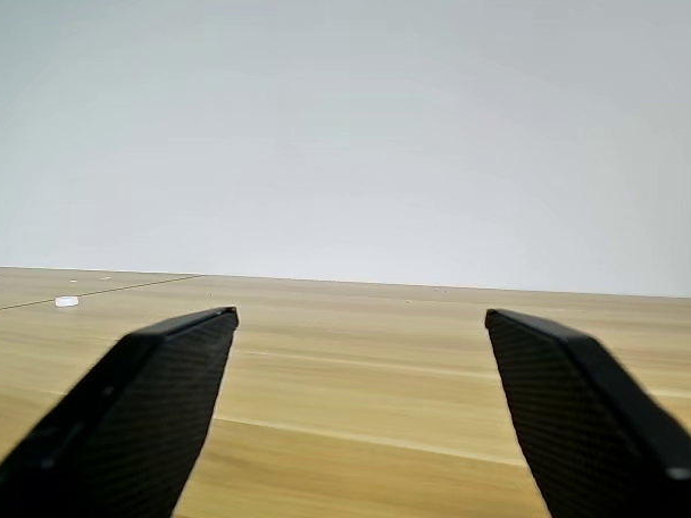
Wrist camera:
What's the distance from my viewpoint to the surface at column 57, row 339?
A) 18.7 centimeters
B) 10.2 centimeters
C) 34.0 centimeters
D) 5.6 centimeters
C) 34.0 centimeters

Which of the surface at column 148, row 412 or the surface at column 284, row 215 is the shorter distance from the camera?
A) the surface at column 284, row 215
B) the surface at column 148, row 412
B) the surface at column 148, row 412

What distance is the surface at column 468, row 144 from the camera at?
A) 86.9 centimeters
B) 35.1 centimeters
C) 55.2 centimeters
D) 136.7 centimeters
C) 55.2 centimeters

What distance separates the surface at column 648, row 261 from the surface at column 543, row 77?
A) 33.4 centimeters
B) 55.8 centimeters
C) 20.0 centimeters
A) 33.4 centimeters

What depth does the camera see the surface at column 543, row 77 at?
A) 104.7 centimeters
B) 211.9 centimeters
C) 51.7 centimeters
C) 51.7 centimeters

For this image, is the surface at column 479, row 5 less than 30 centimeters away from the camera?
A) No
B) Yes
A) No

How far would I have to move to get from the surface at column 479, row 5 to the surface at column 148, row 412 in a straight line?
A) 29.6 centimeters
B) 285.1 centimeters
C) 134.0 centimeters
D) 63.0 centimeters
D) 63.0 centimeters

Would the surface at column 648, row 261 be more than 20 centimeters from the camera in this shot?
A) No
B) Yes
B) Yes

